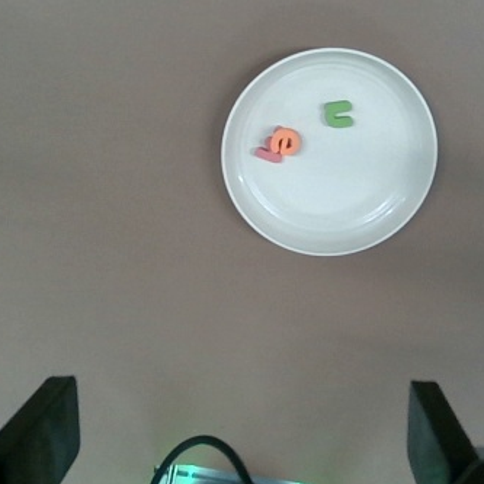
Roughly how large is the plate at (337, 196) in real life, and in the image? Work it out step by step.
Real span: about 19.8 cm
Opposite edges: (221, 151), (436, 151)
Span in the image = 436 - 221 = 215 px
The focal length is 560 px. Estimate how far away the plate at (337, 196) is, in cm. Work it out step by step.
Depth = focal length * real span / span in the image = 560 * 19.8 / 215 = 51.6 cm
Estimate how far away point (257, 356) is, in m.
0.619
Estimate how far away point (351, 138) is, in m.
0.531
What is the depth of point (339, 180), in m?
0.546
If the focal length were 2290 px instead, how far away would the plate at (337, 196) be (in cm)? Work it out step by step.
Depth = focal length * real span / span in the image = 2290 * 19.8 / 215 = 210.9 cm
